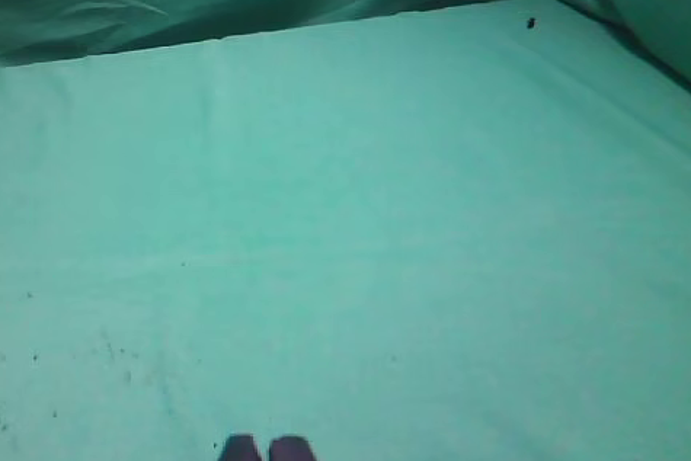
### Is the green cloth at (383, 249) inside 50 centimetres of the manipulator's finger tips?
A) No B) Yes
B) Yes

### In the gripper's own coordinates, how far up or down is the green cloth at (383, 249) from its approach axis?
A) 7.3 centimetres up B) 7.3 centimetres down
B) 7.3 centimetres down

